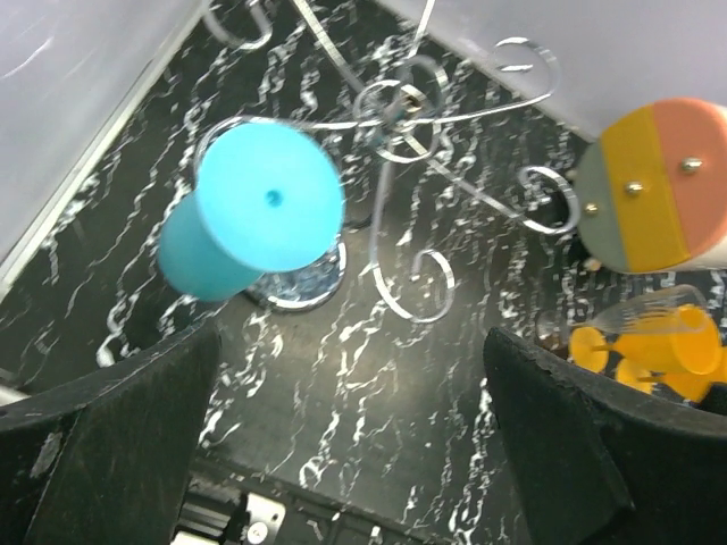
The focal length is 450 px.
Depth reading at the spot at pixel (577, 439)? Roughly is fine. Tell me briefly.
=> 9 centimetres from the camera.
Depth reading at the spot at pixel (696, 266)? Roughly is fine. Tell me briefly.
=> Roughly 59 centimetres.
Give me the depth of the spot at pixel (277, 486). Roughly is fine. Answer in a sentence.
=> It's about 50 centimetres away.
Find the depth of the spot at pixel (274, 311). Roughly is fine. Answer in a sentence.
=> I'd say 54 centimetres.
